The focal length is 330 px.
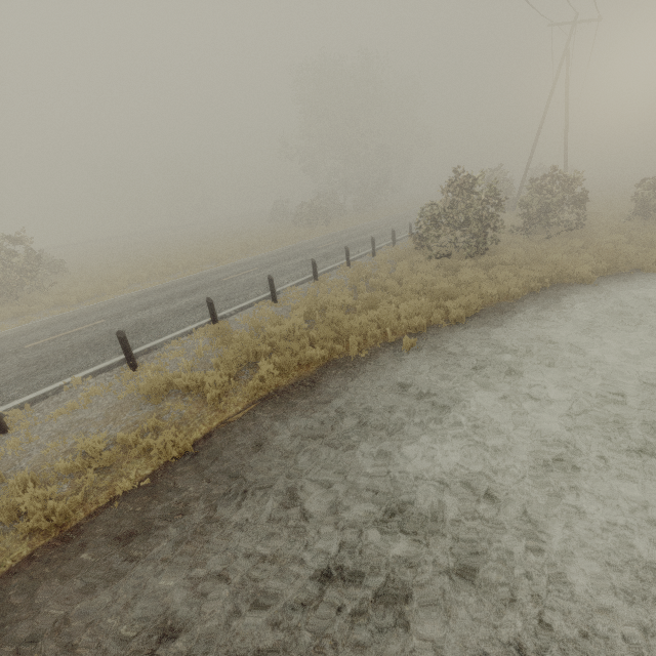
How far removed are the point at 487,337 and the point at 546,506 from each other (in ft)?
15.7

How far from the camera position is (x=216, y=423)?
623 cm

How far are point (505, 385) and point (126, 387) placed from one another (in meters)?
8.19

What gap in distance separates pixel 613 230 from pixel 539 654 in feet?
61.3

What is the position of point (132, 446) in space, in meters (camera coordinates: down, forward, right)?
(2.00, 5.55, -3.30)

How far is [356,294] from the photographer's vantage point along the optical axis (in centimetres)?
1198

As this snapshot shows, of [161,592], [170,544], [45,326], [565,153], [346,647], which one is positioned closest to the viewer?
[346,647]

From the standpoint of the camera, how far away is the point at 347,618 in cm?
331

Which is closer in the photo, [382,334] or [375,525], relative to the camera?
[375,525]

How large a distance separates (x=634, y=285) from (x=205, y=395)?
13111 millimetres

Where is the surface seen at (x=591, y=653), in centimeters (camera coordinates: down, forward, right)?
(288, 290, 234)

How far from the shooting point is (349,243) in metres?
20.9

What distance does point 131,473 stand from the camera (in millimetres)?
5258

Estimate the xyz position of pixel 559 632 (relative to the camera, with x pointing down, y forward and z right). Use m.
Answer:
(2.83, 3.05, 2.15)

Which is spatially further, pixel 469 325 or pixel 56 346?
pixel 56 346

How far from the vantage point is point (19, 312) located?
1445 centimetres

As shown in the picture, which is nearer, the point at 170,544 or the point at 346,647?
the point at 346,647

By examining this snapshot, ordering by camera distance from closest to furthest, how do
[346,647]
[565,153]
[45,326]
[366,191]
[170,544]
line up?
[346,647] < [170,544] < [45,326] < [565,153] < [366,191]

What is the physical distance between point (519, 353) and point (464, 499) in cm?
445

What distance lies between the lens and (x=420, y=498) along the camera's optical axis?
4449 millimetres

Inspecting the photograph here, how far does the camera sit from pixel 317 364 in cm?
791
